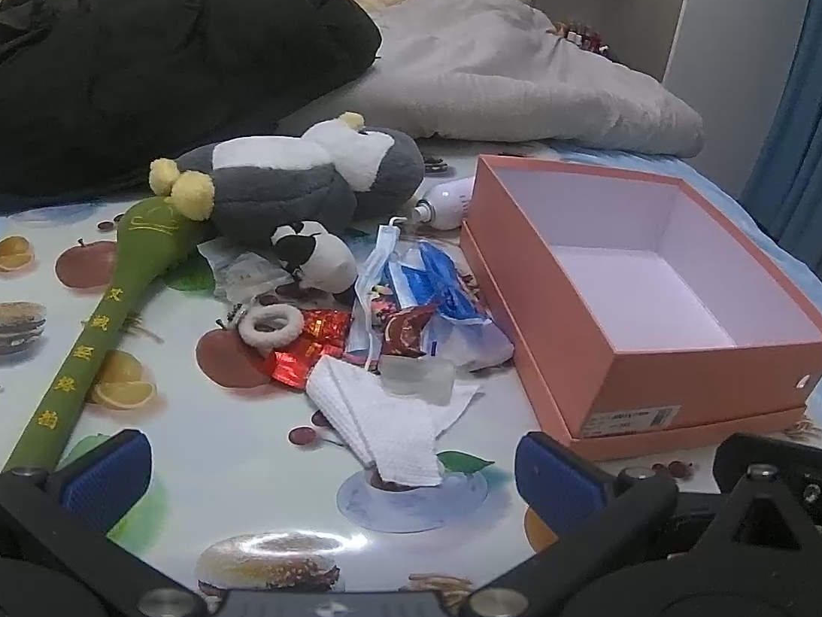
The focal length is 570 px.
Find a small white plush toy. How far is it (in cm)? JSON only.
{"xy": [307, 248], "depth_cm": 52.3}
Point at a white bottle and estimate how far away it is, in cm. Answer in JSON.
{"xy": [441, 208], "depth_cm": 67.7}
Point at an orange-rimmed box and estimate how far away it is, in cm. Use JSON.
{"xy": [655, 330], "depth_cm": 56.8}
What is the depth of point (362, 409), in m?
0.436
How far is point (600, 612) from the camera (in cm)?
5.4
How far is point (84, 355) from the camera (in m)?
0.437
